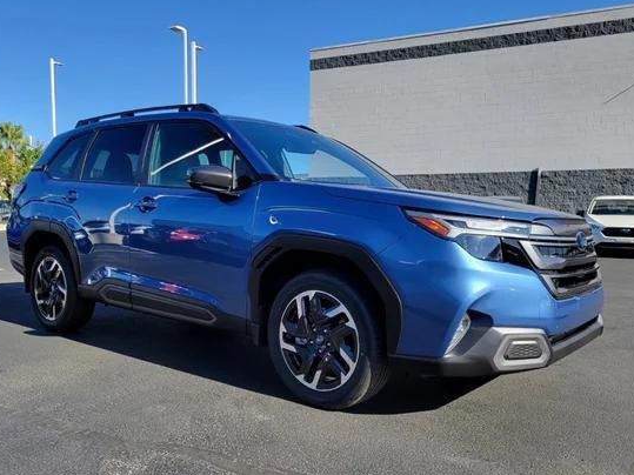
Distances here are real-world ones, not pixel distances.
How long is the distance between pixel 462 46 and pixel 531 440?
757 inches

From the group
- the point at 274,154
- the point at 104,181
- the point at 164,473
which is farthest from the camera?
the point at 104,181

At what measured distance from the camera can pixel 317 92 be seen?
23.3 meters

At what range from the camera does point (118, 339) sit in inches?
214

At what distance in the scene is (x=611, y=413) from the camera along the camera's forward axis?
362 cm

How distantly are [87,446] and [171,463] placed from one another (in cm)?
51

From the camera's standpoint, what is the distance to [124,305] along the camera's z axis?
4698 millimetres

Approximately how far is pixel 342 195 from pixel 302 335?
861 millimetres

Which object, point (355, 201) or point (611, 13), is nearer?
point (355, 201)

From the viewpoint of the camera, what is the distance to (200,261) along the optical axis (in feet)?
13.2

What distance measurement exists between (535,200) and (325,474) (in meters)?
18.3

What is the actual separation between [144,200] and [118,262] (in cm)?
57

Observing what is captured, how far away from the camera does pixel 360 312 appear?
10.9 feet

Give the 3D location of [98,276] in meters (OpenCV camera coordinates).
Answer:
(-1.79, 0.32, 4.87)

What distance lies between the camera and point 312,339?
3541mm

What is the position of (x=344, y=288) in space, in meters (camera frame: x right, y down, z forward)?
(0.15, 0.29, 3.39)

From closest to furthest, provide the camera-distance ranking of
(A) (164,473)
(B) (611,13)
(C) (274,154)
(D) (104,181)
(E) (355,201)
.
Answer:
(A) (164,473), (E) (355,201), (C) (274,154), (D) (104,181), (B) (611,13)

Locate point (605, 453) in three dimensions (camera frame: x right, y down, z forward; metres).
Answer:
(1.45, 1.08, 3.03)

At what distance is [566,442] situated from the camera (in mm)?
3165

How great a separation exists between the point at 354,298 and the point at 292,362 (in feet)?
2.05

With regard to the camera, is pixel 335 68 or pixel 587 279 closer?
pixel 587 279

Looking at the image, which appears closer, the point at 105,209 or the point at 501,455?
the point at 501,455

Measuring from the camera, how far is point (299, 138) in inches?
185
